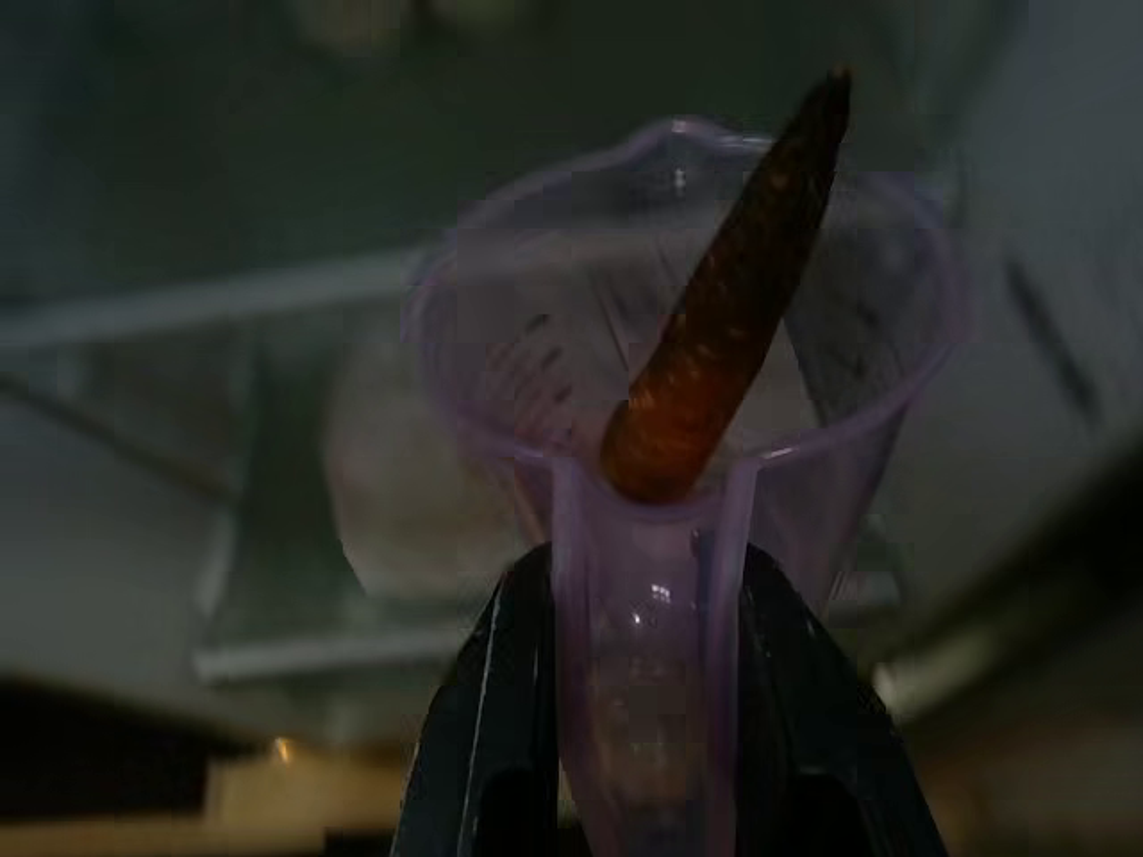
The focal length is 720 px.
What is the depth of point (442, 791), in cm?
6.5
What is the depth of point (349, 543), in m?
0.414
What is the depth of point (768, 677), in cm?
7.4
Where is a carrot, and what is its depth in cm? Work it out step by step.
Pixel: (724, 320)
Endpoints: (700, 263), (783, 309)
Span in pixels = √((783 − 700)² + (309 − 263)²) = 95 px
Actual span ≈ 1.2 cm
Depth = focal length × actual span ÷ span in pixels = 720 × 1.2 ÷ 95 = 9.1 cm
